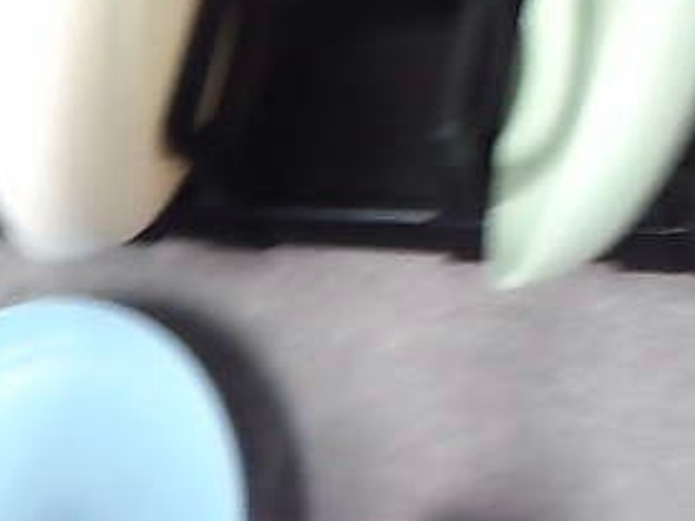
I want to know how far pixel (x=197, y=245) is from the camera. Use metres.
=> I'd estimate 0.447 metres.
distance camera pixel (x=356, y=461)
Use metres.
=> Maybe 0.380 metres.
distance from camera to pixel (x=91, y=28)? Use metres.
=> I'd estimate 0.299 metres.
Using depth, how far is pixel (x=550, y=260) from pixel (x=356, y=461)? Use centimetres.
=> They're about 13.6 centimetres apart.
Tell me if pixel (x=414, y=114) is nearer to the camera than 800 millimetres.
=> yep
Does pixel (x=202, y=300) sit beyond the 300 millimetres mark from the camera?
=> yep
